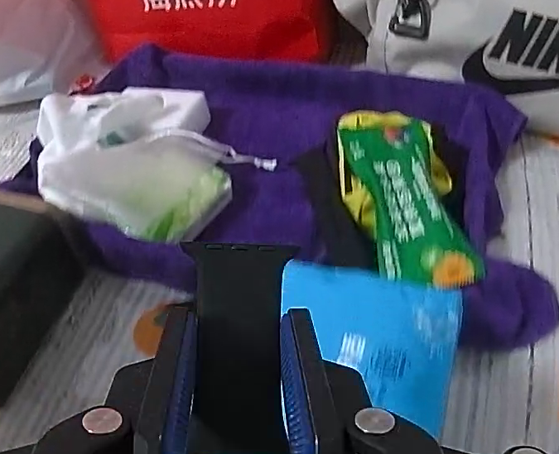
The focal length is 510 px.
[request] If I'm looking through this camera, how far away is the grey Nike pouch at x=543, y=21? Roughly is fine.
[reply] 32 centimetres.
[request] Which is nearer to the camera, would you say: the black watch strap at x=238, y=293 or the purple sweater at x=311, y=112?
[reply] The black watch strap.
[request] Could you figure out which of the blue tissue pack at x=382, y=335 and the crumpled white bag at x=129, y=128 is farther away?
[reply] The crumpled white bag.
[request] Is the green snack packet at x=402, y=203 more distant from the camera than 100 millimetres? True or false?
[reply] True.
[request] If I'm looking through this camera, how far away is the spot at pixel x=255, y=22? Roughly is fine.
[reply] 43 centimetres.
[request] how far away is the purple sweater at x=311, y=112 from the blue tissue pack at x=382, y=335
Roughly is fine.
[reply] 25 centimetres.
